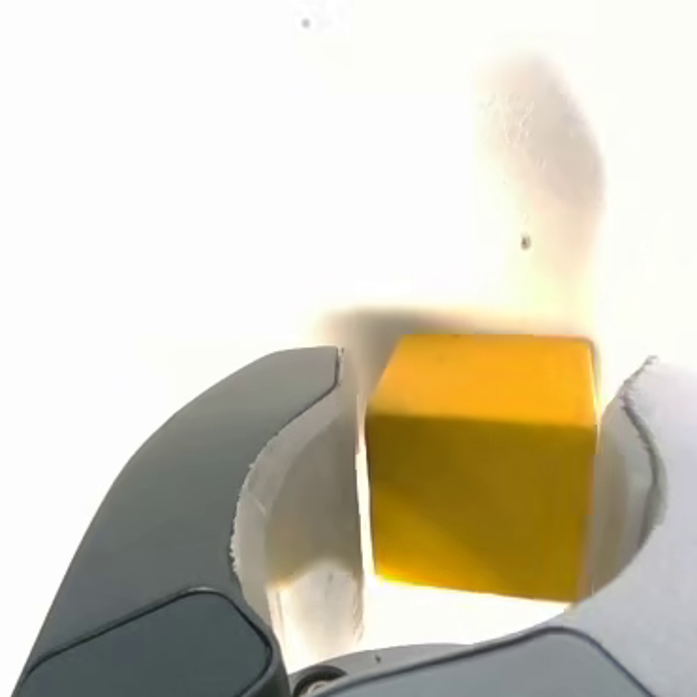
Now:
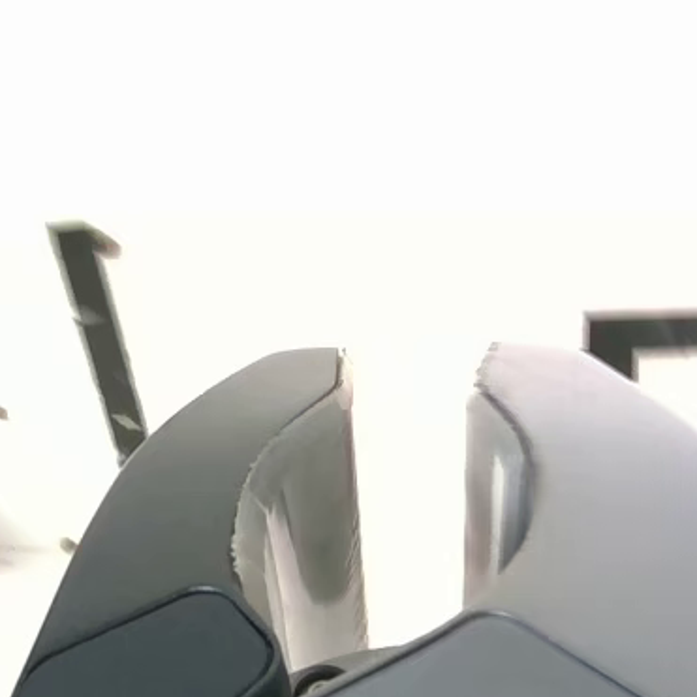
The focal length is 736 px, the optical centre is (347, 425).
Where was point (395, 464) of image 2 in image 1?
out of view
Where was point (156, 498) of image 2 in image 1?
on the gripper
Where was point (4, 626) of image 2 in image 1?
out of view
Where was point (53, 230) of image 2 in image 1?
out of view
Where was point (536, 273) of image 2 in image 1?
out of view
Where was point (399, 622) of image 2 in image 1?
out of view
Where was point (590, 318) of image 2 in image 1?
out of view
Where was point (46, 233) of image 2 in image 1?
out of view
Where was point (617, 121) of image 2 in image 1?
out of view
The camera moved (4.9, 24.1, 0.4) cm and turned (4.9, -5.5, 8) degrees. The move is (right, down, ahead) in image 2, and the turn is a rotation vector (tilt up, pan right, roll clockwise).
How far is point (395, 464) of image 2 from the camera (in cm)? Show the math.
Match in image 1: out of view, so can't triangulate
Estimated depth ≈ 28.1 cm
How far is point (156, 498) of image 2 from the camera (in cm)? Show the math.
Match in image 1: it moves with the camera, so can't triangulate
Estimated depth ≈ 8.6 cm
